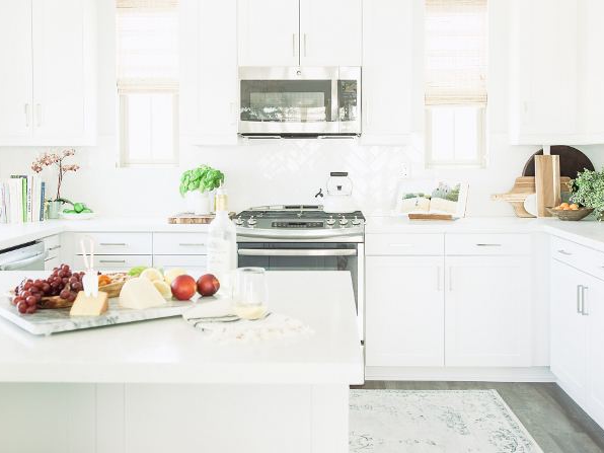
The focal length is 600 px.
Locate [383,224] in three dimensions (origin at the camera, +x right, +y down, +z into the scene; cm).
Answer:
(48, -1, 351)

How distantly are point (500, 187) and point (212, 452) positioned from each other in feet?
10.9

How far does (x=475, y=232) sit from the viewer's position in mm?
3473

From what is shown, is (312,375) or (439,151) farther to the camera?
(439,151)

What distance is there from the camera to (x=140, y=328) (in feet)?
4.26

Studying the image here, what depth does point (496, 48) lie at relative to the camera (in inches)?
159

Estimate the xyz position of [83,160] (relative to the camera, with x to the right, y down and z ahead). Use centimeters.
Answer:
(-154, -47, 424)

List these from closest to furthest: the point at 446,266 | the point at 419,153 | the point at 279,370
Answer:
the point at 279,370 → the point at 446,266 → the point at 419,153

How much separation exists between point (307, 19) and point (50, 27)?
1.63 m

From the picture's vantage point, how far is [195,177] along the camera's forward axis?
3884mm

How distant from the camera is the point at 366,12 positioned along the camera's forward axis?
3695 mm

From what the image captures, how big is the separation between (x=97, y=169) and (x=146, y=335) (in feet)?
10.7

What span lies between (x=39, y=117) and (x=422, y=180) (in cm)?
253

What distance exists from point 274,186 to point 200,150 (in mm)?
580

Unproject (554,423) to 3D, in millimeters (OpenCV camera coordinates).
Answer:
(1248, 970, 2921)

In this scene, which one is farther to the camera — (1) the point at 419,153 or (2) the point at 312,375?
(1) the point at 419,153

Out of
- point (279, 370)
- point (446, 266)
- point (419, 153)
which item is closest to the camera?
point (279, 370)

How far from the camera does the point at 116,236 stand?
3.61 metres

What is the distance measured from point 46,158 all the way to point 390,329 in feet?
8.32

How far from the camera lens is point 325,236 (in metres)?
3.43

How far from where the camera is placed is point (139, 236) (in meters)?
3.61

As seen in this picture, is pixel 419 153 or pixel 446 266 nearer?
pixel 446 266

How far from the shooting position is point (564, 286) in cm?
316
